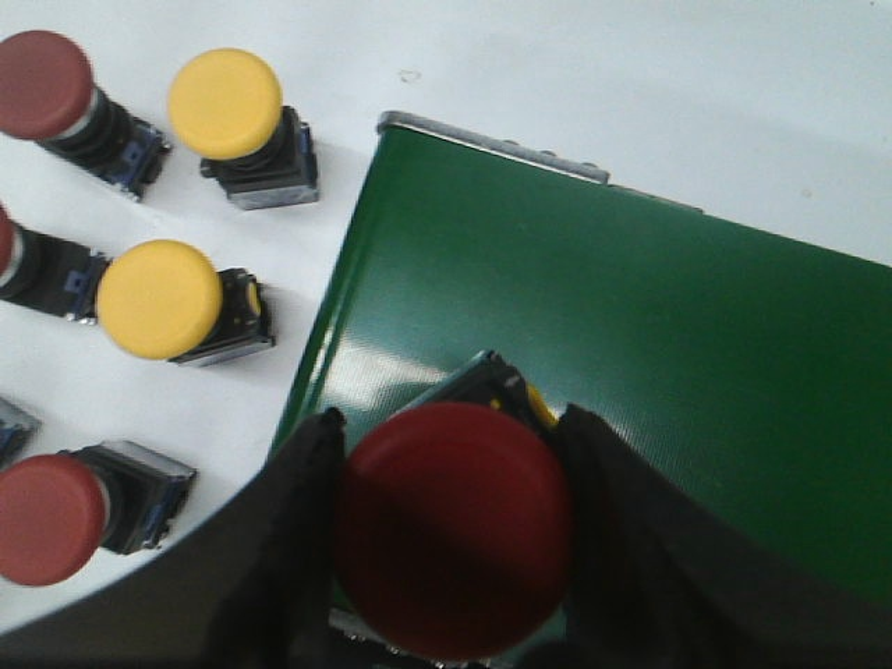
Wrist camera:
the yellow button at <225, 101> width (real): 37mm
